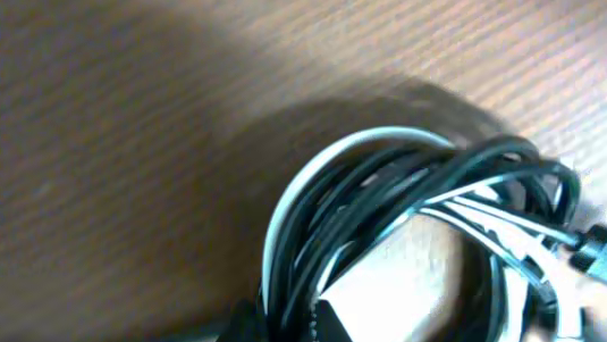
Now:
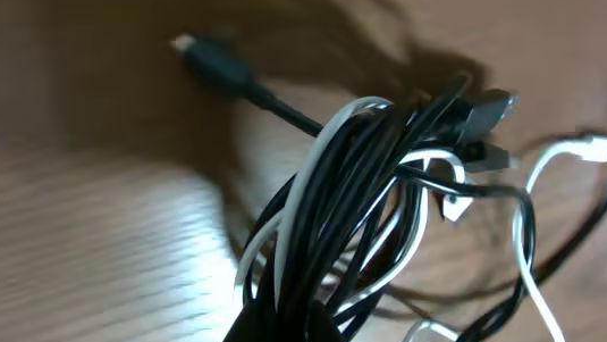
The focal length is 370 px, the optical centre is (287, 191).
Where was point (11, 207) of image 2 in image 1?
out of view
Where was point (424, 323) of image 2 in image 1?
out of view
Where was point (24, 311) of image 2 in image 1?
out of view
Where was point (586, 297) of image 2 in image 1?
out of view
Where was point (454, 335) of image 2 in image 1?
out of view
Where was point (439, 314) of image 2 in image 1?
out of view
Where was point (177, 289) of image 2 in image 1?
out of view
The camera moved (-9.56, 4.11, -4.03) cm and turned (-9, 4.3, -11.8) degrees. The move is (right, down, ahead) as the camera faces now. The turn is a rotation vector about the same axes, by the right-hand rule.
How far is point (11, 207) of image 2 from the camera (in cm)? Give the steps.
Same point in image 1: out of view, so can't triangulate
Depth by eye ≈ 12.3 cm
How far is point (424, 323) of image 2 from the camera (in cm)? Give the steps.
Same point in image 1: out of view, so can't triangulate
Depth by eye ≈ 18.1 cm
